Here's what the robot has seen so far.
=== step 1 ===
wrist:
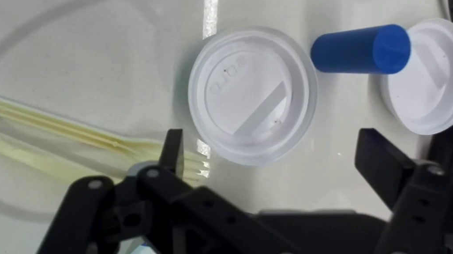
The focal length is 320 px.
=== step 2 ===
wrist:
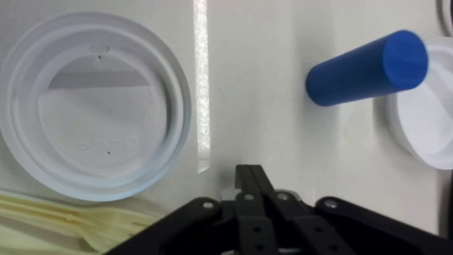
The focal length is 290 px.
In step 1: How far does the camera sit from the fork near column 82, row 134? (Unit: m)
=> ~0.200 meters
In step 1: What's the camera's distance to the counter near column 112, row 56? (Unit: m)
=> ~0.201 meters
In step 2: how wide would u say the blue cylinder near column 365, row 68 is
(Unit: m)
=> ~0.028 meters
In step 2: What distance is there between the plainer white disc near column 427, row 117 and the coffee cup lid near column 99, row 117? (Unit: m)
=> ~0.234 meters
